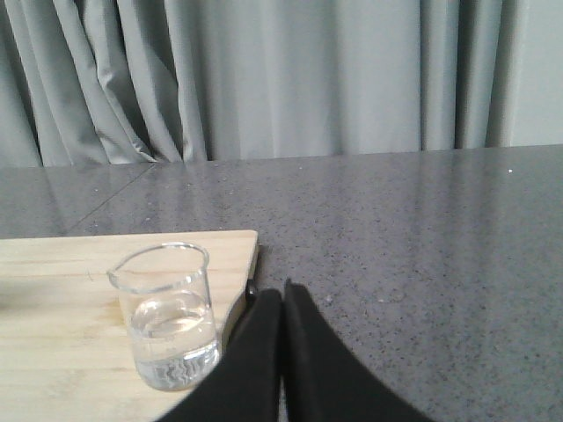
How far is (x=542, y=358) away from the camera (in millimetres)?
250

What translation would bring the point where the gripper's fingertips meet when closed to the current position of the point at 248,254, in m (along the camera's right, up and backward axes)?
(-0.031, -0.012, -0.237)

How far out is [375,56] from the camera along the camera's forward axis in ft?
2.09

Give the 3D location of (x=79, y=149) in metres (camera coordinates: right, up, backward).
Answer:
(-0.340, 0.086, -0.720)

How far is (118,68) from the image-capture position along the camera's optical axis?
0.66 m

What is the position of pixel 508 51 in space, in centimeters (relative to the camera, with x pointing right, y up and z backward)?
(32.2, 21.6, -62.5)

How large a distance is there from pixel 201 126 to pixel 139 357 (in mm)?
520

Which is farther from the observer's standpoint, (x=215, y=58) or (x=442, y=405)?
(x=215, y=58)

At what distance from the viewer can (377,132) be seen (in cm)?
68.1

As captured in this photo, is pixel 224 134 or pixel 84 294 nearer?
pixel 84 294

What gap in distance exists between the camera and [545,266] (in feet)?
1.12

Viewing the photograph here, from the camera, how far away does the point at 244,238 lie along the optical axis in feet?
1.26

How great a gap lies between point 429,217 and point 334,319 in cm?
19.7

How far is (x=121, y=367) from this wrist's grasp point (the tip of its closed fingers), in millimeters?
164

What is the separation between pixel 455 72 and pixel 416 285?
43.0 centimetres

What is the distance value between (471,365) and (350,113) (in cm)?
49.2

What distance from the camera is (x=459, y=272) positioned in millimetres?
342

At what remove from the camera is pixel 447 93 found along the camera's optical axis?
64.8 cm

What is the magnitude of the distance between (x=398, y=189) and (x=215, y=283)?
0.29 m

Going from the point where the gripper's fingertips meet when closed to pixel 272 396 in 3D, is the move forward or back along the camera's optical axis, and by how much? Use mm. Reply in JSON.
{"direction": "back", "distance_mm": 48}

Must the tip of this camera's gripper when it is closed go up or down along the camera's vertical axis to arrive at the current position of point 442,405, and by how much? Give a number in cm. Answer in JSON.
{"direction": "down", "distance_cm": 7.4}

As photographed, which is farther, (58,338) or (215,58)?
(215,58)

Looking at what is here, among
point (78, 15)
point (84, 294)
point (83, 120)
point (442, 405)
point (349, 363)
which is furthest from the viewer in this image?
point (83, 120)

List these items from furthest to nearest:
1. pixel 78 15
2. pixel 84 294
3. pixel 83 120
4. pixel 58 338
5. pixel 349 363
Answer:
pixel 83 120
pixel 78 15
pixel 84 294
pixel 58 338
pixel 349 363

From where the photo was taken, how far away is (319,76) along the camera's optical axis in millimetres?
657

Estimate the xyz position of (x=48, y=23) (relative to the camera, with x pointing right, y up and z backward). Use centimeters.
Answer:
(-35.3, 26.7, -65.0)

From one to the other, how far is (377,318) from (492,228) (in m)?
0.18
